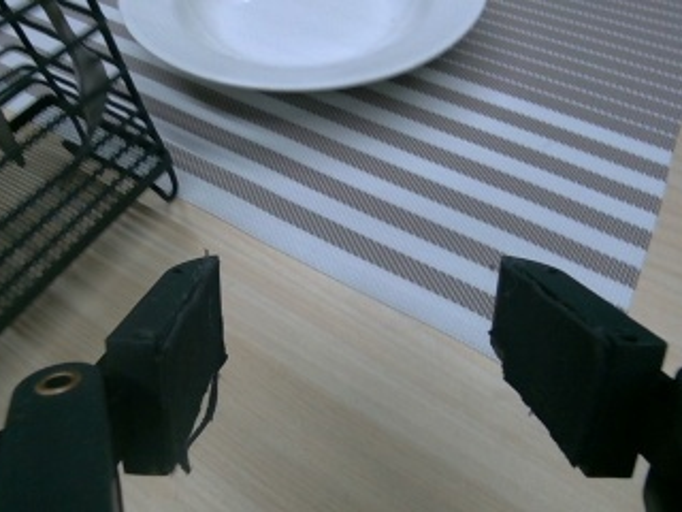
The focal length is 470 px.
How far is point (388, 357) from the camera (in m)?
0.181
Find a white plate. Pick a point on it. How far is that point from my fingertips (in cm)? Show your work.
Where the fingertips would meet: at (353, 282), depth ≈ 11.2 cm
White plate: at (269, 45), depth ≈ 27.3 cm
Forward = object depth - fingertip depth = 27.3 - 11.2 = 16.1 cm
Right of the fingertips ≈ -3.7 cm
Down from the fingertips ≈ -13.0 cm
Total distance = sqrt(forward^2 + right^2 + down^2) = sqrt(16.1^2 + (-3.7)^2 + (-13.0)^2) = 21.0 cm
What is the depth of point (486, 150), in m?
0.236
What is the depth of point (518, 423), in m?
0.167
